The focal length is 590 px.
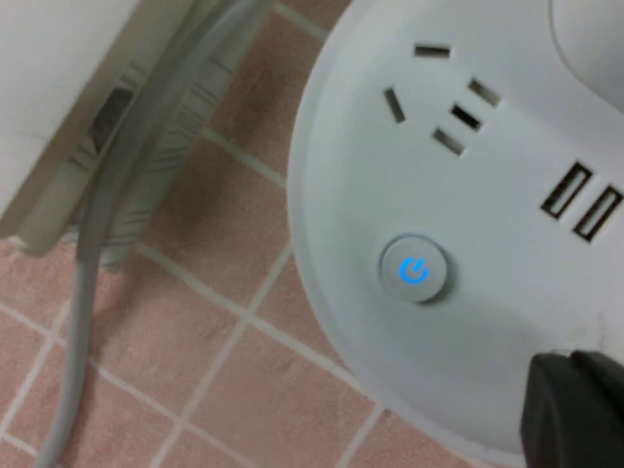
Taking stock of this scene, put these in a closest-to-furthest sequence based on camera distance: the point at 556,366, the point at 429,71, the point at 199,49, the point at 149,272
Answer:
the point at 556,366 → the point at 429,71 → the point at 199,49 → the point at 149,272

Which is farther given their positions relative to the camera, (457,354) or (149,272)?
(149,272)

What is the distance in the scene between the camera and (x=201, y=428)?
0.609ft

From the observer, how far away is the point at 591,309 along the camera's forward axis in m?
0.135

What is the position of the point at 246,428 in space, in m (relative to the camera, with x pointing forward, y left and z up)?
(0.184, 0.020, -0.060)

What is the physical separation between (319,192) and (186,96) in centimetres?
5.3

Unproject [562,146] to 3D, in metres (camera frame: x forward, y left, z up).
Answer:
(0.130, -0.056, 0.020)

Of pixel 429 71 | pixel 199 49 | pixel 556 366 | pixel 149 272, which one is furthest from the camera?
pixel 149 272

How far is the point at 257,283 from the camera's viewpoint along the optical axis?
6.94 inches

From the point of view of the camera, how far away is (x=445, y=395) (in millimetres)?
143

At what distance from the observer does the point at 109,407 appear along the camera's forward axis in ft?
0.621

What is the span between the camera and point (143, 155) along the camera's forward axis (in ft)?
0.553

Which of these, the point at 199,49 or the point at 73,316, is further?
the point at 73,316

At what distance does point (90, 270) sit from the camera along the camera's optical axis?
0.576 feet

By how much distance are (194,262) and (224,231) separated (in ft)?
0.045

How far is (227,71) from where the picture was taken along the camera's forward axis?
0.166m

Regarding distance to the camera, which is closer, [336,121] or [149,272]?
[336,121]

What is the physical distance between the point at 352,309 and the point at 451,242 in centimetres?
2.9

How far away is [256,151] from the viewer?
170mm

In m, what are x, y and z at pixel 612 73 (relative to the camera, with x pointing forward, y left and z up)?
(0.112, -0.058, 0.031)

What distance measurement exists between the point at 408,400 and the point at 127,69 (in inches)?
4.23
